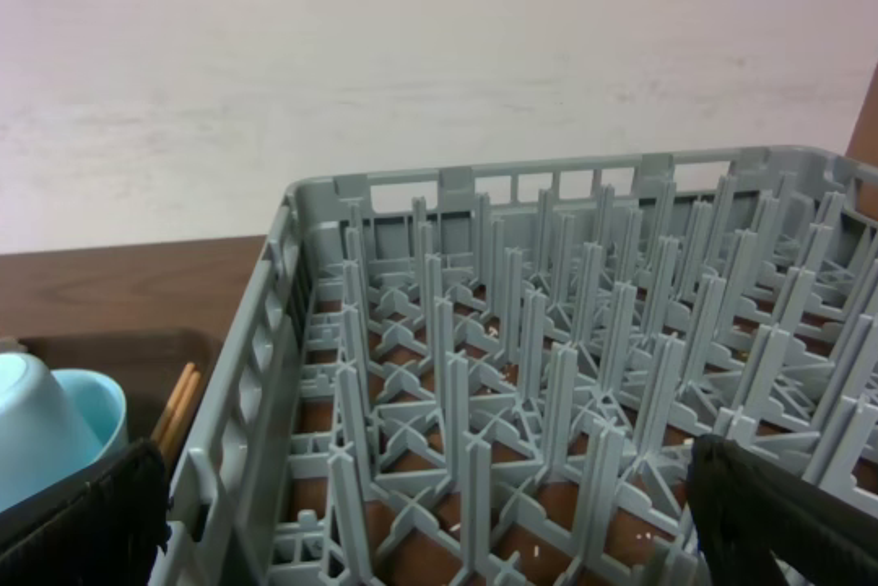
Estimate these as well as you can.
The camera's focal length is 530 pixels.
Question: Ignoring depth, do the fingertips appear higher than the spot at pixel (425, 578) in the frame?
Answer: Yes.

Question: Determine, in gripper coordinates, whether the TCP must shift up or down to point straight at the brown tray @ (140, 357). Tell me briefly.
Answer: Move down.

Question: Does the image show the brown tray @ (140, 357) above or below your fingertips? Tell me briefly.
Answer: The brown tray @ (140, 357) appears above the fingertips in the image.

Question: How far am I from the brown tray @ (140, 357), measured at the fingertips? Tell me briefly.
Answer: That's about 38.7 centimeters.

